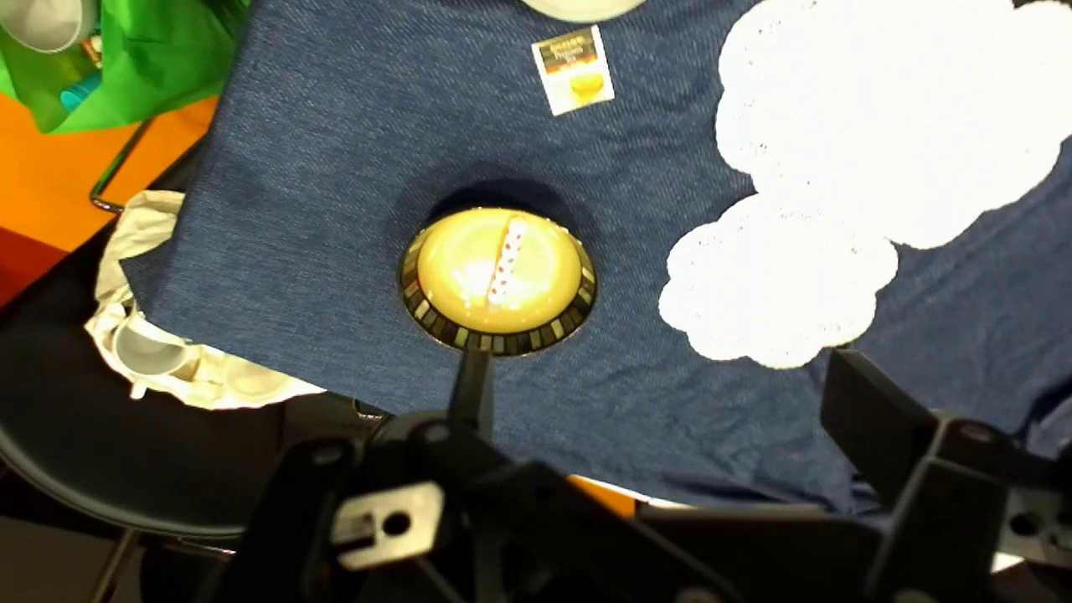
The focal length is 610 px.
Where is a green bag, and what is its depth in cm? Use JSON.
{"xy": [169, 38], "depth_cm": 99.7}
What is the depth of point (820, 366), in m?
0.786
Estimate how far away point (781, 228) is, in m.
0.643
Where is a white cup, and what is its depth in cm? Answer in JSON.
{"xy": [154, 353], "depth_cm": 82.8}
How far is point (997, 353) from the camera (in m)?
0.784
